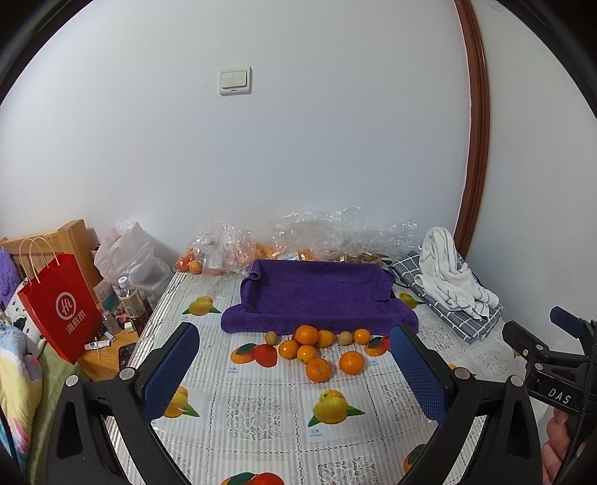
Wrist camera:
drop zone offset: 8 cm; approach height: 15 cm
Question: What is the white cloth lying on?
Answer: A dark checked cloth

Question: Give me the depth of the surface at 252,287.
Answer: Around 0.502 m

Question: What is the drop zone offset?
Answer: 8 cm

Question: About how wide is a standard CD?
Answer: A standard CD is about 12 centimetres across.

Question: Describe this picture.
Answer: A pair of dark gripper fingers reaches toward a table with a fruit-patterned cloth, where small round fruits lie in front of a purple cloth-covered shape, with plastic bags behind it.

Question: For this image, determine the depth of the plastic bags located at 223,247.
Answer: Around 0.578 m

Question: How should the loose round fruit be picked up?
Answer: Grip it gently around its sides so it isn't squashed and doesn't roll away.

